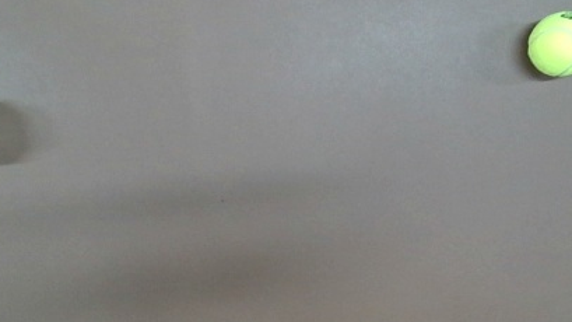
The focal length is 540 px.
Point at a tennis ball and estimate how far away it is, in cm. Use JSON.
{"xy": [564, 37], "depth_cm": 55.8}
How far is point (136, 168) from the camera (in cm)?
65.5
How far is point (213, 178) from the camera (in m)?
0.652
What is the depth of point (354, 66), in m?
0.621
